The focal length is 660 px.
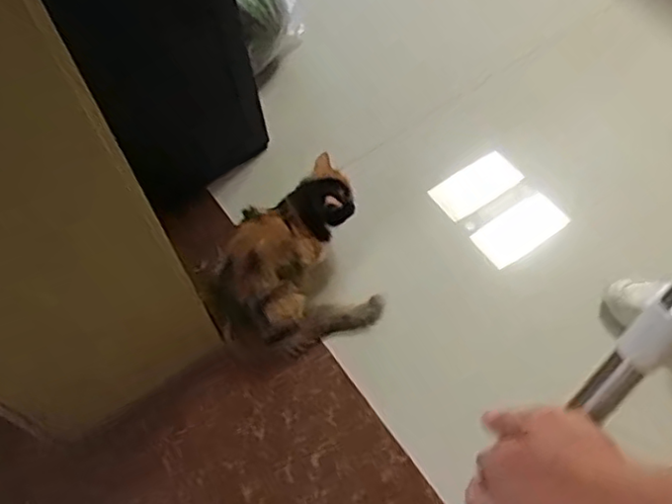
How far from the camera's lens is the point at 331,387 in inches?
43.04

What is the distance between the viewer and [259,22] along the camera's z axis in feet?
4.32

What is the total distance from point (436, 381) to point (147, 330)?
21.28 inches

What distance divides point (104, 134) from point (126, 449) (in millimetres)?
570

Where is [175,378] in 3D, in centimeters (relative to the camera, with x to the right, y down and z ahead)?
(-26.5, 21.0, 108.2)

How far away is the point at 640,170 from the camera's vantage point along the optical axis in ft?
6.64

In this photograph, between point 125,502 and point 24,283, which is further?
point 125,502

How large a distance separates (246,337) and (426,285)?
353 millimetres

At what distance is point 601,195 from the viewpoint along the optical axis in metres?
2.04

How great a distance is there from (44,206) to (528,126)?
1.55 metres

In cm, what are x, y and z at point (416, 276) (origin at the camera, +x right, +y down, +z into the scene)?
(15.3, 4.6, 124.1)

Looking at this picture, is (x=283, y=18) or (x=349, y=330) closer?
(x=349, y=330)

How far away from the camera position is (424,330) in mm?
1189

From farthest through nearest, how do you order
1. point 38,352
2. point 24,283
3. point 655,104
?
1. point 655,104
2. point 38,352
3. point 24,283

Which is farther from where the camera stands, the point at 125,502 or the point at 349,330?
the point at 349,330

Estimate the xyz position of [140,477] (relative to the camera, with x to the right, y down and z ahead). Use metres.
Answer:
(-0.301, 0.348, 1.011)

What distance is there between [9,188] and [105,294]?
0.18 metres

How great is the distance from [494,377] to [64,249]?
79.3 centimetres

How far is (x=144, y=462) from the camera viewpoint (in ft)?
3.35

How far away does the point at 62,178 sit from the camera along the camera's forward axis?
0.65 metres

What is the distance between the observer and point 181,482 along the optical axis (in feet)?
3.33

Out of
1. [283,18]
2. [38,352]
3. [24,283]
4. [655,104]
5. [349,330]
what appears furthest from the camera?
[655,104]

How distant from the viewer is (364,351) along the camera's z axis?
1.14m
